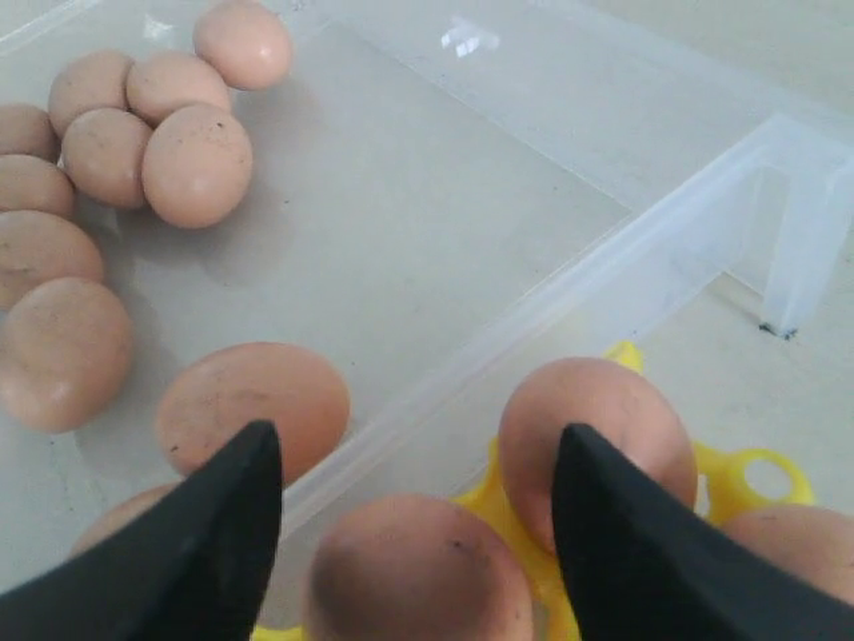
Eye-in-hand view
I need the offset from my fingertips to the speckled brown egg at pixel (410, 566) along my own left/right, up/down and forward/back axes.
The gripper-frame move from the fingertips to the speckled brown egg at pixel (410, 566) is 0.2 centimetres left, 1.2 centimetres down and 1.1 centimetres back.

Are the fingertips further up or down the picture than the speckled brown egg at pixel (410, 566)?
In the picture, the fingertips appear further up.

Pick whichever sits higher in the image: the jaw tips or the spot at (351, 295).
The spot at (351, 295) is higher in the image.

